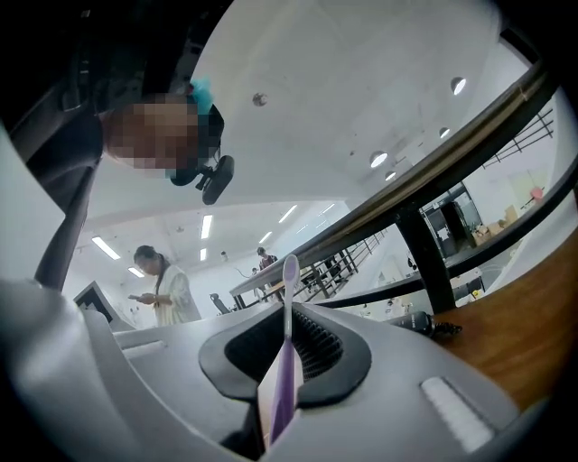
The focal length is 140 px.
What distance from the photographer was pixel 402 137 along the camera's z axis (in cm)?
305.2

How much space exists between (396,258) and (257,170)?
5366 mm

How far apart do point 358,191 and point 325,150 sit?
7.618ft

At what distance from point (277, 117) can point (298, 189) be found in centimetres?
147.2

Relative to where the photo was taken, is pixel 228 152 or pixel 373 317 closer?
pixel 228 152

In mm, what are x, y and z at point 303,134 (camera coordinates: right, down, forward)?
(325, -2231, 2681)

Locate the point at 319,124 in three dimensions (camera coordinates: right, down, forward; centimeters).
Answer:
(66.3, -242.1, 253.2)

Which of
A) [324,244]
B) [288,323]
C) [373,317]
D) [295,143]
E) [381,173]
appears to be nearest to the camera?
[288,323]

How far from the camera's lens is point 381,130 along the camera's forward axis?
2.80 meters

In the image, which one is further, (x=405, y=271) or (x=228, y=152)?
(x=405, y=271)

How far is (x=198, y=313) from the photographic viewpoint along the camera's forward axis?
82.9cm

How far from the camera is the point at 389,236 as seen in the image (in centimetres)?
444.3

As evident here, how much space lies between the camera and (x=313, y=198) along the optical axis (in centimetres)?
296.1

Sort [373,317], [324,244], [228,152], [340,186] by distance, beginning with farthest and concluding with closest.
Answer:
[340,186] > [373,317] > [228,152] > [324,244]

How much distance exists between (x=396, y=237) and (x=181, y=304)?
19.771 feet

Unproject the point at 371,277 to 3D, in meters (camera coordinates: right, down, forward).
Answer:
(1.683, 0.912, 2.472)

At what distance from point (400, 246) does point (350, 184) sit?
2.99 metres

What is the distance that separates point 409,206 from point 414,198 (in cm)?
1.7

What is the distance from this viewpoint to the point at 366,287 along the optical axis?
2.18 metres

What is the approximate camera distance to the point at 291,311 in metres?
0.10

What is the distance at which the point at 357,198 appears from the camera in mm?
4564

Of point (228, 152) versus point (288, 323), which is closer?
point (288, 323)

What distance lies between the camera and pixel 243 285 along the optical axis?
3.094 ft
